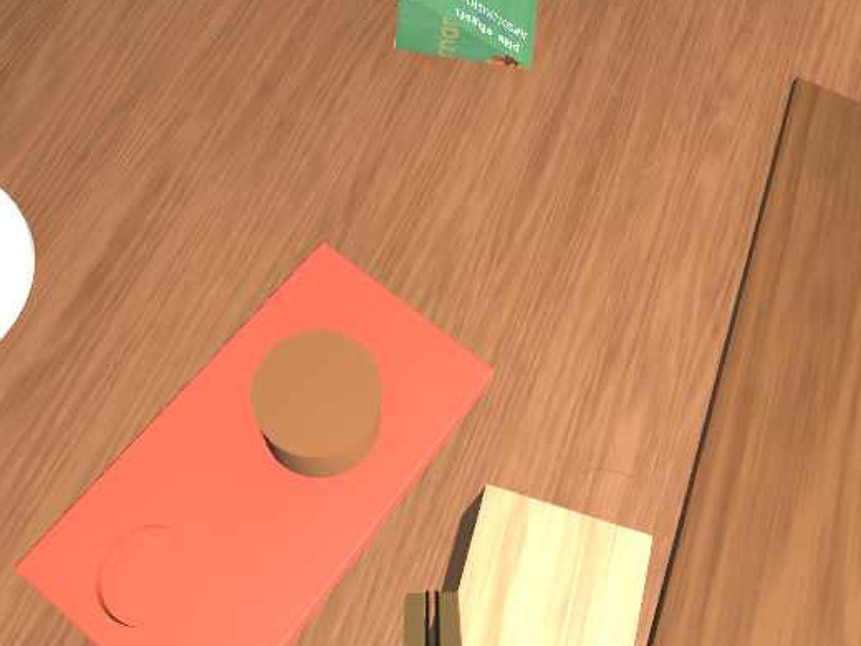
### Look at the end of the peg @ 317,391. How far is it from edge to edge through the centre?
approximately 3.6 cm

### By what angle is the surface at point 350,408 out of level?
approximately 0 degrees

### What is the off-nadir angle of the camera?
approximately 21 degrees

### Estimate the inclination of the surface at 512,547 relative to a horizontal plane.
approximately 0 degrees

